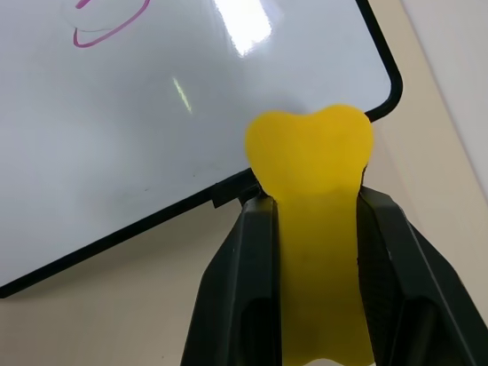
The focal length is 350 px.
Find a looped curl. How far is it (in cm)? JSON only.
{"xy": [107, 12], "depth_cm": 14.2}
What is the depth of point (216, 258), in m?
0.069
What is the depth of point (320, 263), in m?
0.084
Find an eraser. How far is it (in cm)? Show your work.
Pixel: (309, 210)
Edges: (308, 114), (312, 361)
Span in the image = √((312 − 308)² + (361 − 114)²) = 247 px
Physical span ≈ 6.1 cm
Distance = focal length × physical span / span in the image = 350 × 6.1 / 247 = 8.6 cm
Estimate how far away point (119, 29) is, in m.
0.142
